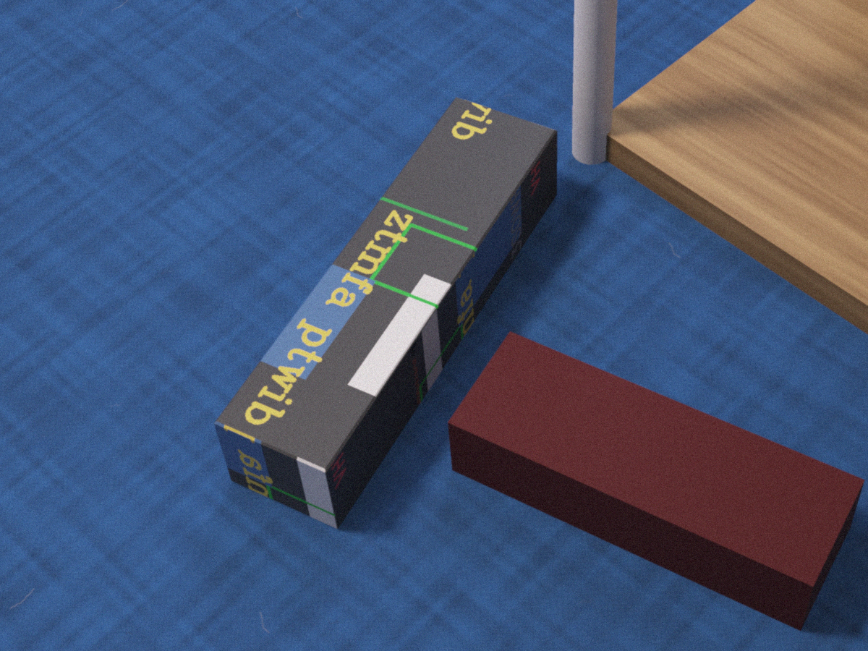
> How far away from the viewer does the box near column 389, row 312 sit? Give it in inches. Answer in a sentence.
The box near column 389, row 312 sits 21.7 inches from the camera.
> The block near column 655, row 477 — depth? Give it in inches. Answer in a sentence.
The distance between the lens and the block near column 655, row 477 is 20.1 inches.
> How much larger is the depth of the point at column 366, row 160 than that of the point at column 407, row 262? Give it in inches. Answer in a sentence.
Compared with the point at column 407, row 262, the point at column 366, row 160 is farther from the lens by 3.4 inches.
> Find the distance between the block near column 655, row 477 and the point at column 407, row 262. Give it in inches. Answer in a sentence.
The block near column 655, row 477 and the point at column 407, row 262 sit about 4.9 inches from each other.
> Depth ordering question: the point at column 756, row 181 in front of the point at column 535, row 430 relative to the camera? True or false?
False.
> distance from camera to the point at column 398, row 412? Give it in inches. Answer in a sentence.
In camera coordinates, the point at column 398, row 412 has a depth of 21.8 inches.
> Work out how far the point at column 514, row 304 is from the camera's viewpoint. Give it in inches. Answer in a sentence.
The point at column 514, row 304 is at a depth of 23.6 inches.
